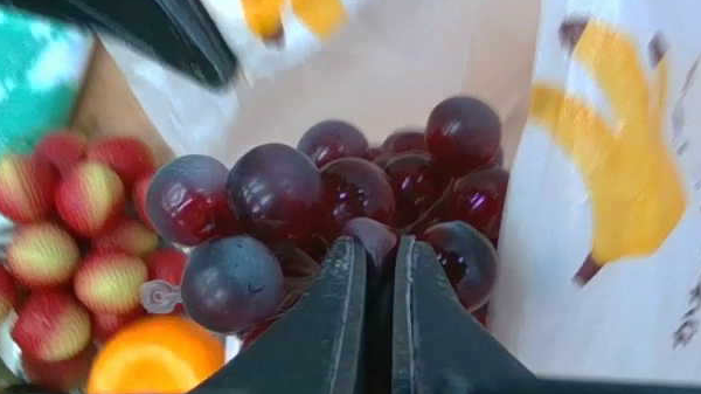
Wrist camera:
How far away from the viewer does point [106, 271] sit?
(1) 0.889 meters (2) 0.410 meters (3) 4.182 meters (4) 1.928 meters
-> (2)
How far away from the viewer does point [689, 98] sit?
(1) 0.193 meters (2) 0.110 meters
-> (1)
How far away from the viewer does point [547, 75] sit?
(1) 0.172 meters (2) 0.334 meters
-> (1)
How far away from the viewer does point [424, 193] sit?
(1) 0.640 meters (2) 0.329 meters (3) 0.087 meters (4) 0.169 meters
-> (4)
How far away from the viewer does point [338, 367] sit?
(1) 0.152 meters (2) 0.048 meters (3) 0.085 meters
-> (3)
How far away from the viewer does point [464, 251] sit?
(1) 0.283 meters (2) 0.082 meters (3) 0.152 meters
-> (3)
